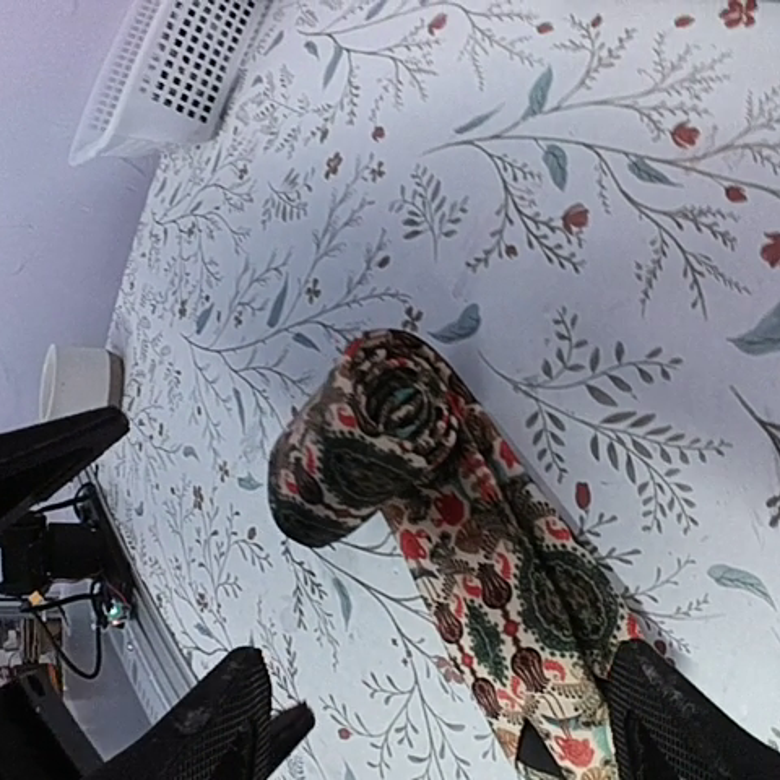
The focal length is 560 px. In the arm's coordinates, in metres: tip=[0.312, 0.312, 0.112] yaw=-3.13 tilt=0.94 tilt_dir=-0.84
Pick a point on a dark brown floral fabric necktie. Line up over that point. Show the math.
Dark brown floral fabric necktie: pixel (394, 439)
Going straight down, the gripper lands at: (640, 589)
Offset right in the image ≈ -0.059 m
Offset up in the image ≈ 0.053 m
Image right, in the arm's axes = (cos(yaw), sin(yaw)) = (cos(-3.13), sin(-3.13)) = (-1.000, -0.012)
Image up, in the arm's axes = (-sin(yaw), cos(yaw)) = (0.012, -1.000)
Move = offset right × image right + offset up × image up = -0.059 × (-1.000, -0.012) + 0.053 × (0.012, -1.000) = (0.060, -0.052) m
Goal = tip + move = (0.312, 0.312) + (0.060, -0.052) = (0.372, 0.260) m
Length of the move = √(0.060² + (-0.052)²) = 0.079 m
Lined up before moving (within 0.02 m)? 0.079 ≥ 0.02, so no
